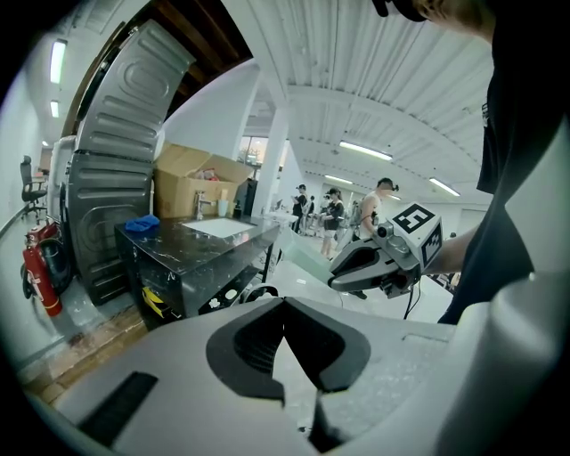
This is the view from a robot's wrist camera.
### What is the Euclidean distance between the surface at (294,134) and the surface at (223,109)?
Around 2.52 m

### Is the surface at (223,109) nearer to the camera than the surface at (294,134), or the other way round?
The surface at (223,109)

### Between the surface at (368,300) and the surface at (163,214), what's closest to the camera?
The surface at (163,214)

